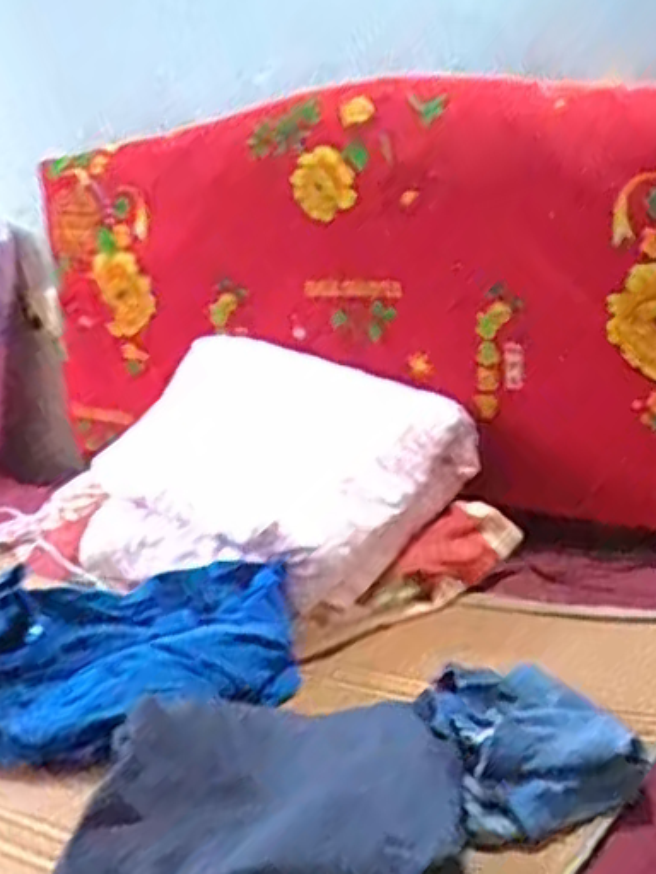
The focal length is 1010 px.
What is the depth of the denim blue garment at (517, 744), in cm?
87.0
